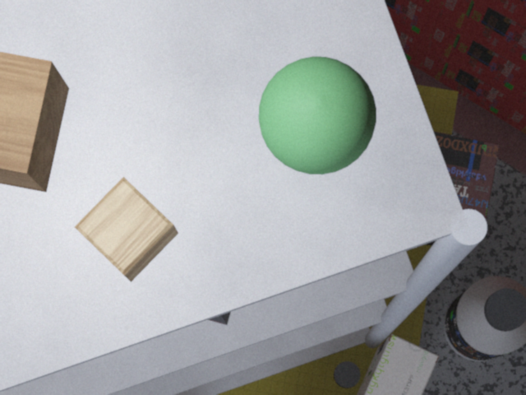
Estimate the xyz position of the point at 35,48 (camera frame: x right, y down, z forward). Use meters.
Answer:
(-0.087, -0.057, 0.553)

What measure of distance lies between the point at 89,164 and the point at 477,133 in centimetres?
167.7

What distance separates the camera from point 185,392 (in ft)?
3.87

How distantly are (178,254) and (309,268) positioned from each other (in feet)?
0.16

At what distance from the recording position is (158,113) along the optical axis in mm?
548

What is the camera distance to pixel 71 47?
1.814ft

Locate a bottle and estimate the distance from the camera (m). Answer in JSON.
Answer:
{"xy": [487, 319], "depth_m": 1.037}

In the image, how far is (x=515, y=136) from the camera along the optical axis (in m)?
2.17

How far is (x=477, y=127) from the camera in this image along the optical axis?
7.140ft

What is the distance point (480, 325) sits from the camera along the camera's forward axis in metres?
1.06

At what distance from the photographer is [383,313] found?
3.102ft

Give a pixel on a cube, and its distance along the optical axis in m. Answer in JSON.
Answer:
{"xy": [126, 229], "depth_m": 0.516}

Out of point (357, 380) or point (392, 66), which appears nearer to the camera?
point (392, 66)

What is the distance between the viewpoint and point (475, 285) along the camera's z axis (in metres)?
1.08

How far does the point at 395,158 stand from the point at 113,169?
0.11m

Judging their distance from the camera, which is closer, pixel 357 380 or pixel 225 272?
pixel 225 272

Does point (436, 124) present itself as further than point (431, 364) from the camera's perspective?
Yes

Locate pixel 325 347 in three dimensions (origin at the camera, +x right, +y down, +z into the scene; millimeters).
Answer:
(51, 123, 1184)

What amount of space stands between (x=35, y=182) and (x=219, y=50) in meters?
0.09
